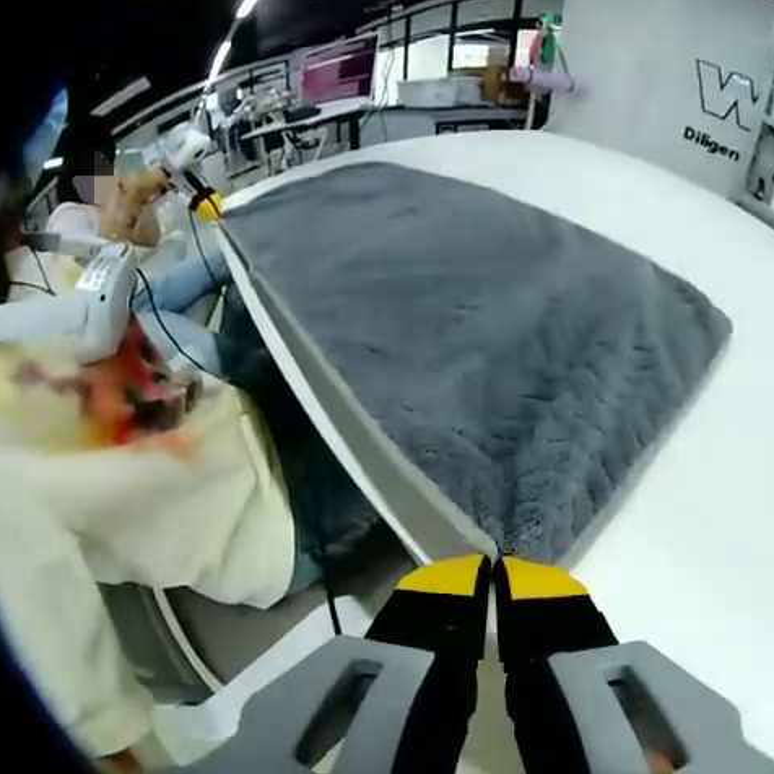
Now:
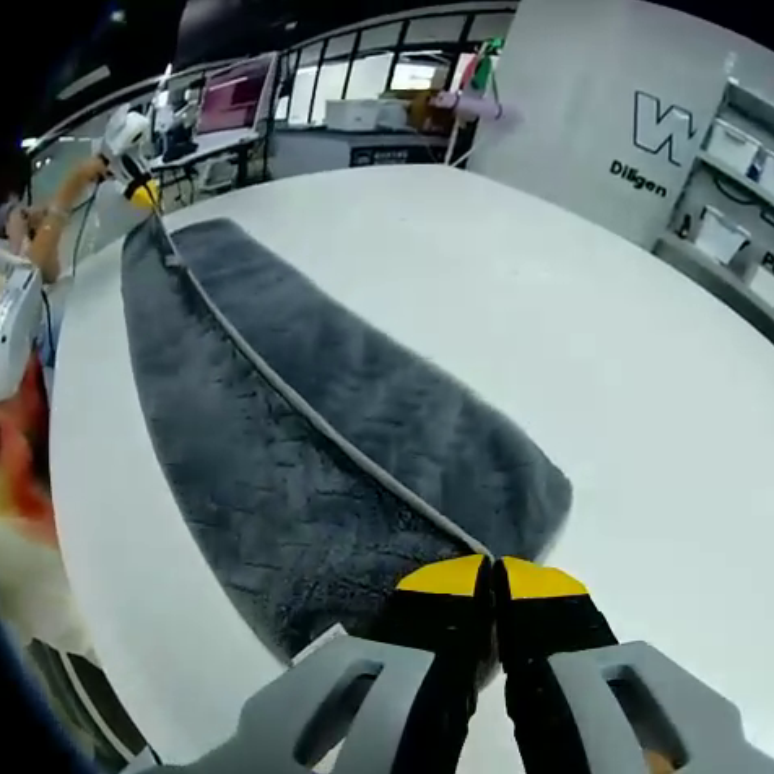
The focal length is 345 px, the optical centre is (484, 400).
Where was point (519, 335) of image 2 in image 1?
[669, 239]
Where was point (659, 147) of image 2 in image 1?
[726, 112]
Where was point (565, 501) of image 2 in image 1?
[731, 323]
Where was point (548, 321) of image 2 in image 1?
[683, 234]
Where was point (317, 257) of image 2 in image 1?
[494, 183]
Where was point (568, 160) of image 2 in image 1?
[643, 127]
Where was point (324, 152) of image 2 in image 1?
[407, 128]
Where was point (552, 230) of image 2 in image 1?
[657, 181]
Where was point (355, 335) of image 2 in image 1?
[563, 224]
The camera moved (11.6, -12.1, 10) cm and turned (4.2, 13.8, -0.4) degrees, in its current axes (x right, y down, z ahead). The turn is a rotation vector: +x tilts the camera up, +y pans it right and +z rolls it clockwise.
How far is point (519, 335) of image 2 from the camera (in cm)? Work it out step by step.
Same point in image 1: (669, 239)
Lens distortion: too large to triangulate
Estimated depth: about 34.6 cm
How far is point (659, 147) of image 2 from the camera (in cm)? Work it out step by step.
Same point in image 1: (726, 112)
Lens distortion: too large to triangulate
Estimated depth: about 170.8 cm
